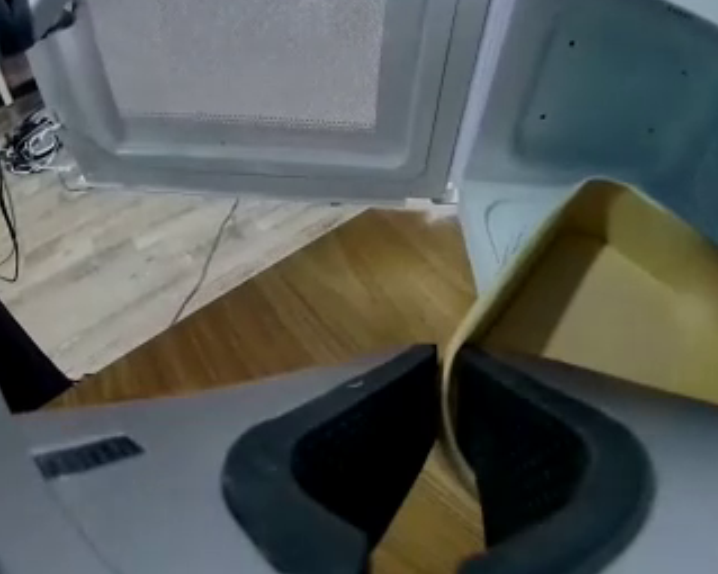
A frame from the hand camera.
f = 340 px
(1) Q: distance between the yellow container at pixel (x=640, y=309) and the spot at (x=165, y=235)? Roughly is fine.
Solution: About 146 centimetres.
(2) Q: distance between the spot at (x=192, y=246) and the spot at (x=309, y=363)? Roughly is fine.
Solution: About 119 centimetres.
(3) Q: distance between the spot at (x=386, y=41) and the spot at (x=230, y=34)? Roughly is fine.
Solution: About 10 centimetres.
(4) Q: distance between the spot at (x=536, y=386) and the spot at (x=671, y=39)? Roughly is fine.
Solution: About 27 centimetres.
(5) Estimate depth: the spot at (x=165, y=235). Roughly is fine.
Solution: About 129 centimetres.
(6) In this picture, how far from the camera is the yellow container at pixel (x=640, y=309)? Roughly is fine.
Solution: About 14 centimetres.
